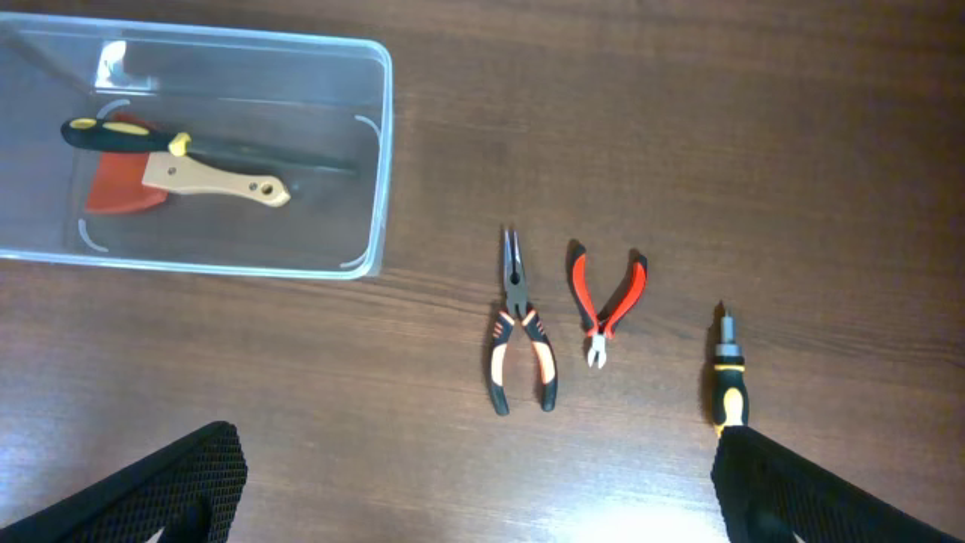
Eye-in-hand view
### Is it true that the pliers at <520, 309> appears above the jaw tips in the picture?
Yes

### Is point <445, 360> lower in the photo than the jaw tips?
No

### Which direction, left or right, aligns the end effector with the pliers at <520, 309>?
Right

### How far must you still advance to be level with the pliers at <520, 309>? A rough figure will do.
About 32 cm

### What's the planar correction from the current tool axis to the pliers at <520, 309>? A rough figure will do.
Right 4 cm, then down 15 cm

